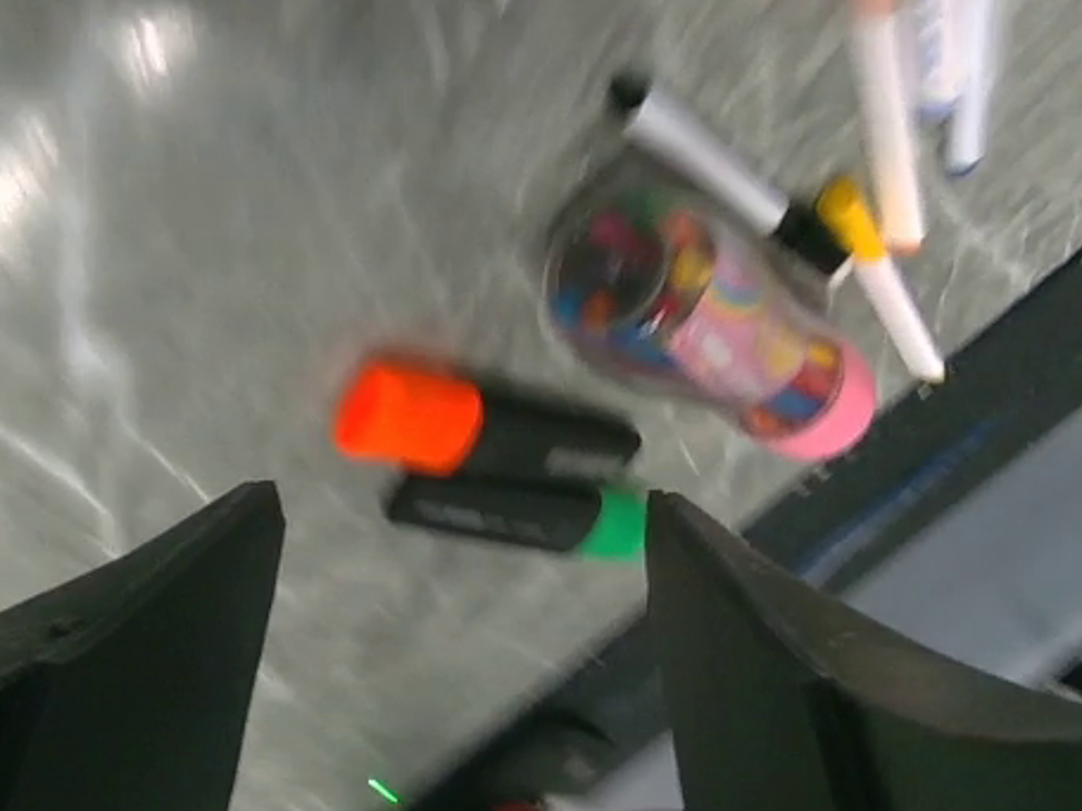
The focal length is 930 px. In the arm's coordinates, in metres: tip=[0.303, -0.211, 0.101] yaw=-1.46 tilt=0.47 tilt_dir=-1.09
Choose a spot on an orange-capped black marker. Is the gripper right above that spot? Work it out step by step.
Orange-capped black marker: at (481, 422)
Where the gripper would land: (308, 235)
Gap right in the picture: about 0.037 m
Gap up in the picture: about -0.060 m
Picture right, in the arm's axes = (cos(yaw), sin(yaw)) = (cos(-1.46), sin(-1.46)) = (0.111, -0.994)
Picture up, in the arm's axes = (-sin(yaw), cos(yaw)) = (0.994, 0.111)
Move = gap right * picture right + gap up * picture up = 0.037 * (0.111, -0.994) + (-0.060) * (0.994, 0.111) = (-0.056, -0.043) m
New position = tip + move = (0.303, -0.211) + (-0.056, -0.043) = (0.247, -0.254) m
Length of the move = sqrt((-0.056)^2 + (-0.043)^2) = 0.071 m
Lined up (within 0.02 m)? 0.071 >= 0.02, so no
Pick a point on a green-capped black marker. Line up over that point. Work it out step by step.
Green-capped black marker: at (526, 514)
Where the gripper would land: (308, 235)
Gap right in the picture: about 0.053 m
Gap up in the picture: about -0.110 m
Picture right, in the arm's axes = (cos(yaw), sin(yaw)) = (cos(-1.46), sin(-1.46)) = (0.111, -0.994)
Picture up, in the arm's axes = (-sin(yaw), cos(yaw)) = (0.994, 0.111)
Move = gap right * picture right + gap up * picture up = 0.053 * (0.111, -0.994) + (-0.110) * (0.994, 0.111) = (-0.103, -0.065) m
New position = tip + move = (0.303, -0.211) + (-0.103, -0.065) = (0.200, -0.276) m
Length of the move = sqrt((-0.103)^2 + (-0.065)^2) = 0.122 m
Lined up to begin with (within 0.02 m)? 0.122 >= 0.02, so no
